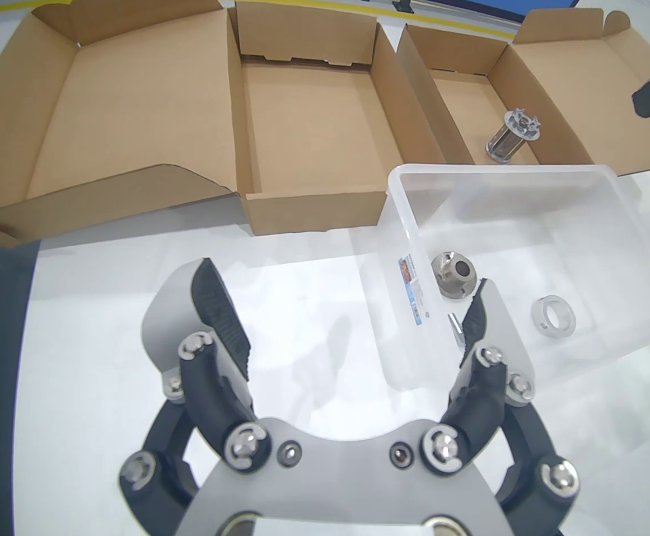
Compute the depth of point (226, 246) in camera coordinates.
around 0.281 meters
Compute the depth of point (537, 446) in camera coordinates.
around 0.071 meters
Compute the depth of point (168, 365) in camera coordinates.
around 0.085 meters
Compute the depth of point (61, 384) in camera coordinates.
around 0.215 meters
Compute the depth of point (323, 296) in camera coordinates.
around 0.276 meters
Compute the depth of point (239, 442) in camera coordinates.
around 0.060 meters
